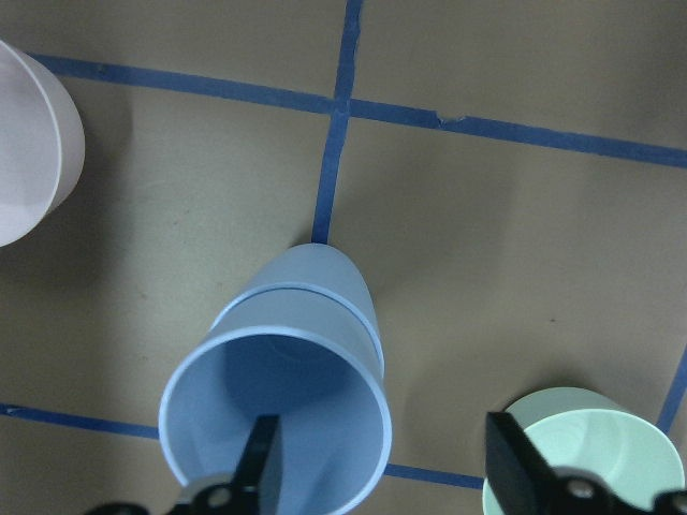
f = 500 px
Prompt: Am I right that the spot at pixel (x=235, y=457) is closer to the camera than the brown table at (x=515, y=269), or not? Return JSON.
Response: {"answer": true}

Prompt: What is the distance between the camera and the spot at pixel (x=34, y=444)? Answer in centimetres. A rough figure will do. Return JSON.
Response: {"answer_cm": 36}

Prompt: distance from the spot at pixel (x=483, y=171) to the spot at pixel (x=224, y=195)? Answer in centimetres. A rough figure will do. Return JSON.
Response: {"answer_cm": 15}

